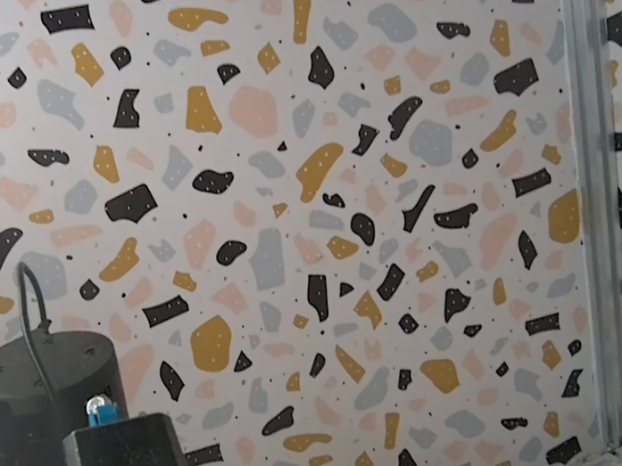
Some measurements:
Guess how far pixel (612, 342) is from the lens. 89.6 cm
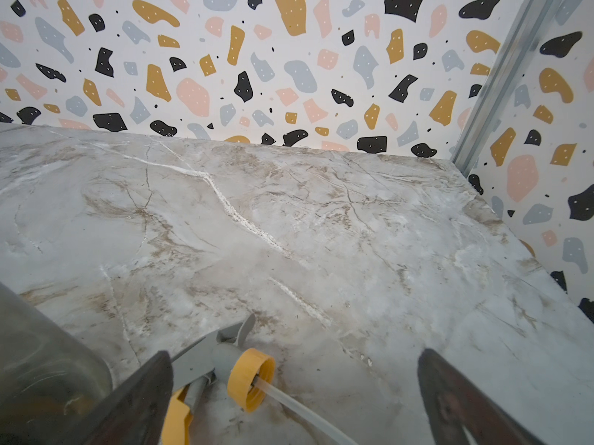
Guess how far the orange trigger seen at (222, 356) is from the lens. 16.4 cm
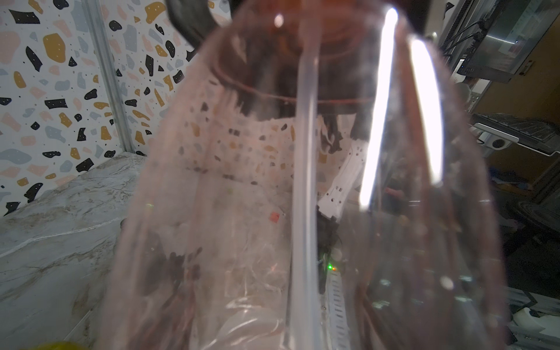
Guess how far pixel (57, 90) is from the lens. 57.6 cm
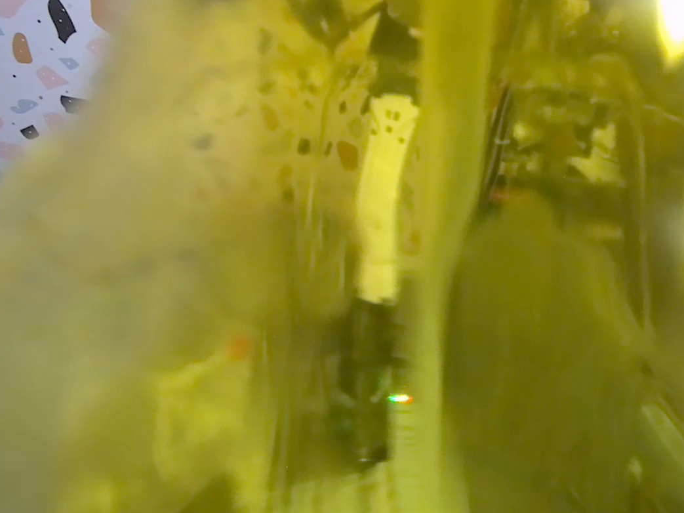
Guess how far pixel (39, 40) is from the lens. 66.3 cm
